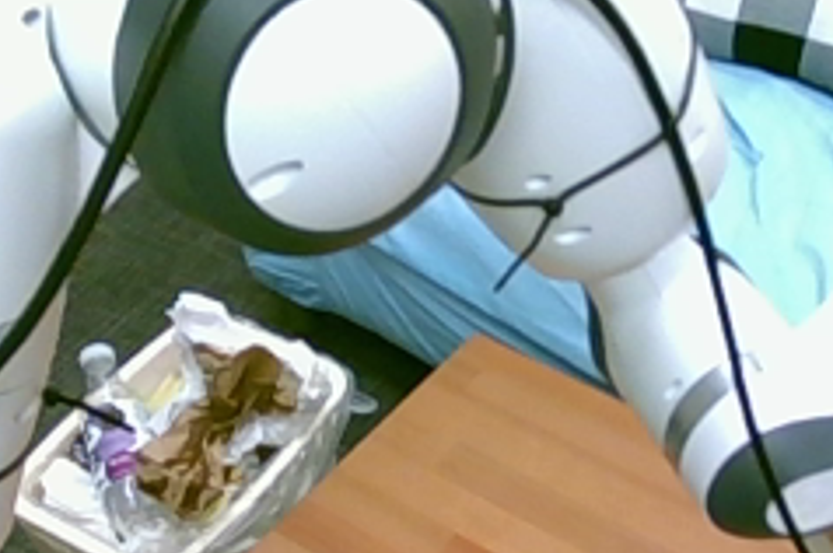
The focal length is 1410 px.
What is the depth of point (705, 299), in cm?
77.4
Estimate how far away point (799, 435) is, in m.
0.71
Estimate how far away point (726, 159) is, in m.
0.54
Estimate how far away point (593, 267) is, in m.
0.55
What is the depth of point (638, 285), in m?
0.56
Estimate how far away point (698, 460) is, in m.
0.74
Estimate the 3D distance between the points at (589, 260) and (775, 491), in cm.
22.4
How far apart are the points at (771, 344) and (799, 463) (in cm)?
7.6
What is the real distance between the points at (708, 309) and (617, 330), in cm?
5.1
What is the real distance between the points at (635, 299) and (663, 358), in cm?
20.1
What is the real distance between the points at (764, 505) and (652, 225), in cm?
23.6
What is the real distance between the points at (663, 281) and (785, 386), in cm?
18.5
